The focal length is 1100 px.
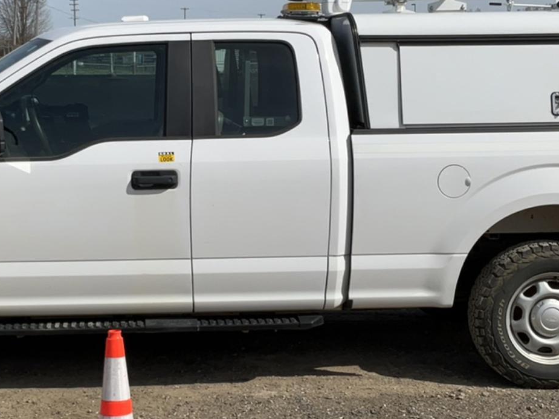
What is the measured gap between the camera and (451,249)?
6046mm

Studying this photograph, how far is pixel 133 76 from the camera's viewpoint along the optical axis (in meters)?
5.85

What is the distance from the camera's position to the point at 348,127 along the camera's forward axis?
19.4ft

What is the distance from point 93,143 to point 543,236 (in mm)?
2597

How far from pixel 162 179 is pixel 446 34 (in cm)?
172

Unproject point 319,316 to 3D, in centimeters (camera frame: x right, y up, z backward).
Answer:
(22, -59, -607)

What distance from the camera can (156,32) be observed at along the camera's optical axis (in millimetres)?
5907

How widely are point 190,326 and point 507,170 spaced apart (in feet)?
6.22

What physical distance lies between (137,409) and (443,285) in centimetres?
179

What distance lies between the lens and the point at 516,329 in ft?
20.3

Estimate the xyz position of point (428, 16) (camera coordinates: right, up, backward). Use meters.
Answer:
(0.81, 1.06, -6.02)

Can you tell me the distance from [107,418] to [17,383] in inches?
87.0

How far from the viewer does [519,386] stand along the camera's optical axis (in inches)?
245

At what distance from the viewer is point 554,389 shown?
20.4 feet

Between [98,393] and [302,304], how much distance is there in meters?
1.23

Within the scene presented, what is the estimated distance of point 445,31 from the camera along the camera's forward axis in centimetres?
595

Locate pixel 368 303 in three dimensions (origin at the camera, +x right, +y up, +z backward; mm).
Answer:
(484, -513, -6077)

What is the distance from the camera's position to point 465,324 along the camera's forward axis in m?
7.52
